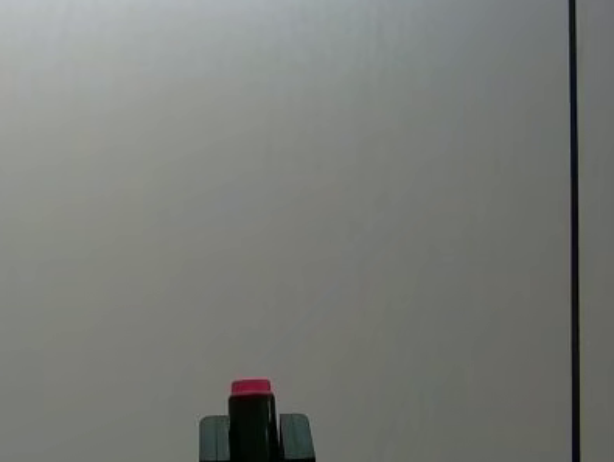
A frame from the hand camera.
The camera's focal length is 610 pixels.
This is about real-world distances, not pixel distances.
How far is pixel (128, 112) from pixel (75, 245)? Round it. approx. 11 cm
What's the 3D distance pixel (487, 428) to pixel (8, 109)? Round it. approx. 43 cm
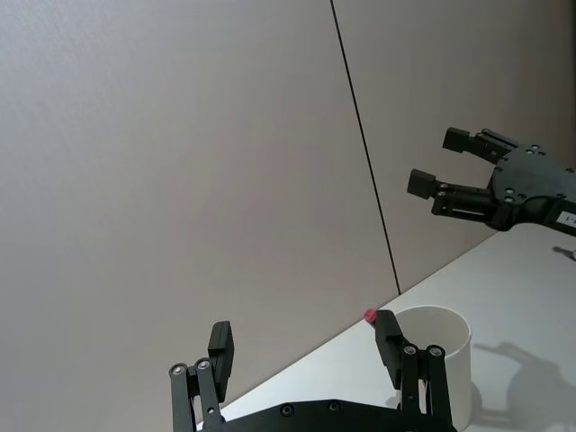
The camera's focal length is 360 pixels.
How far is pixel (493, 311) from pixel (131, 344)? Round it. approx. 50 cm
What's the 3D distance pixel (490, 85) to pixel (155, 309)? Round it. approx. 68 cm
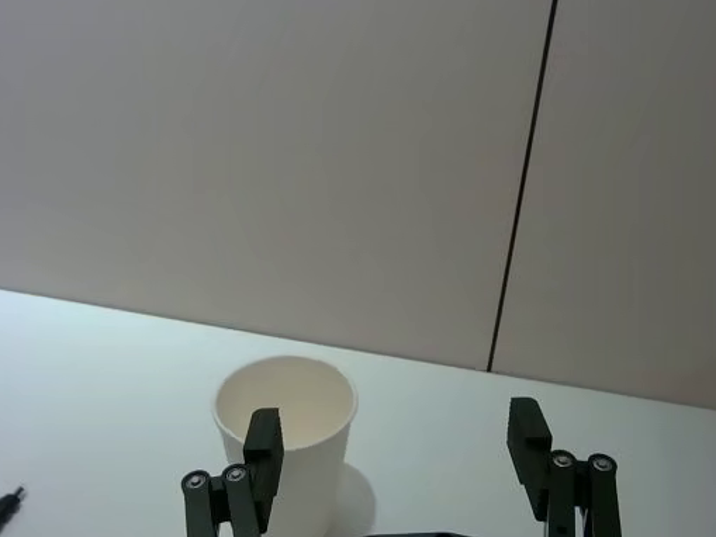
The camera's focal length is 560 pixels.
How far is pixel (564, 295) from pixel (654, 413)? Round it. approx. 14 cm
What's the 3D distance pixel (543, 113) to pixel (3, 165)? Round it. approx. 52 cm
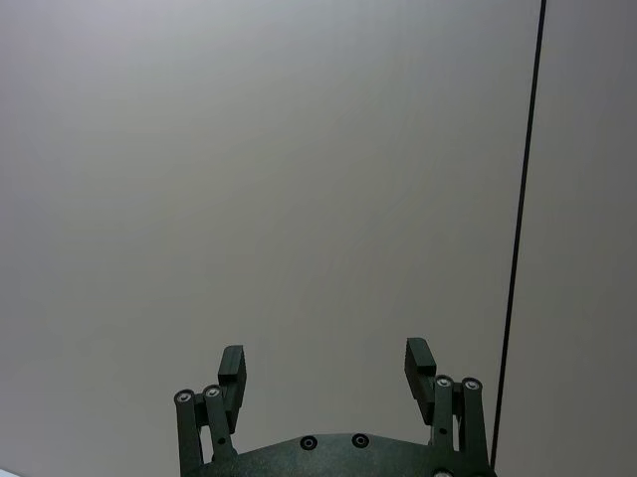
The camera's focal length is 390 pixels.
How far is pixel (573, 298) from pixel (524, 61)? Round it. approx. 22 cm
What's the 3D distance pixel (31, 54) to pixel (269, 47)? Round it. approx. 35 cm
